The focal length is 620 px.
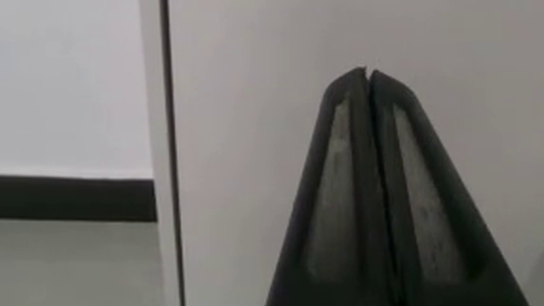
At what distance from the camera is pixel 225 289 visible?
0.329m

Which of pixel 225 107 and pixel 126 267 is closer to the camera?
pixel 225 107

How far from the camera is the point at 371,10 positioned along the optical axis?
215mm

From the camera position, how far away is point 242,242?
302mm

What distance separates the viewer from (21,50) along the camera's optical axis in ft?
1.625

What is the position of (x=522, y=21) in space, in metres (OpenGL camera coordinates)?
(0.093, 0.049, -0.221)

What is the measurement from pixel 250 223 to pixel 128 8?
24.8 cm

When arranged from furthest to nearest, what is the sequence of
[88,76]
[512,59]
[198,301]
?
[88,76], [198,301], [512,59]

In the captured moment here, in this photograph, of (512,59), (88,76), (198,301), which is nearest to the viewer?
(512,59)

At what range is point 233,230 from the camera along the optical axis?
296 millimetres

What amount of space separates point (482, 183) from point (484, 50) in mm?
78

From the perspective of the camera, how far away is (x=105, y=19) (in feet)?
1.566

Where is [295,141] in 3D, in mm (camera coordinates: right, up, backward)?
(10, 5, -258)

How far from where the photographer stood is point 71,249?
0.597m

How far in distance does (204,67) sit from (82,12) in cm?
28.1

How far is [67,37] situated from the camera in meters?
0.487

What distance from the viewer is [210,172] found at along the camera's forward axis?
266 mm

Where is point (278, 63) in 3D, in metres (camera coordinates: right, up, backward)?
(0.003, 0.033, -0.229)

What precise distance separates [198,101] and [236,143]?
27mm

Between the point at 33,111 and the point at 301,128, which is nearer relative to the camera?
the point at 301,128

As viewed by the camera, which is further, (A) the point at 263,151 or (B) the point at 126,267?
(B) the point at 126,267

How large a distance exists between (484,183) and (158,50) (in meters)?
0.161

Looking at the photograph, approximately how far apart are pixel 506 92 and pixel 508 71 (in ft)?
0.037
